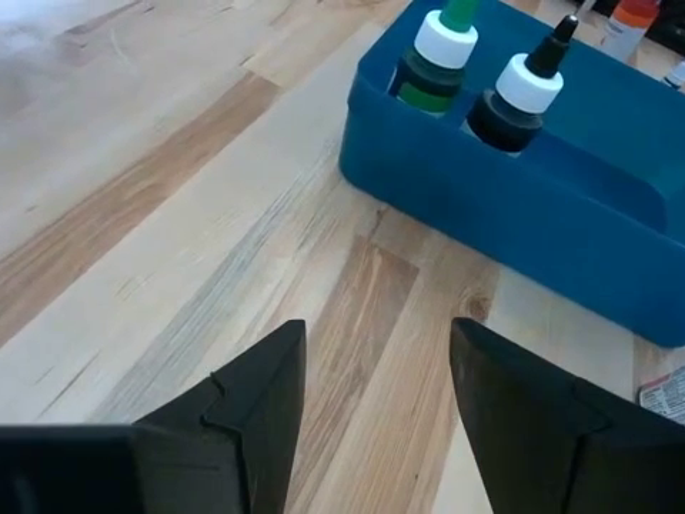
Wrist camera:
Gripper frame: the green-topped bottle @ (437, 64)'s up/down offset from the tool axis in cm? 6.8 up
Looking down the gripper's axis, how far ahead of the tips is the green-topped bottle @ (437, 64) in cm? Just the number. 14.0
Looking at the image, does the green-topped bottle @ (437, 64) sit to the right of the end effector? yes
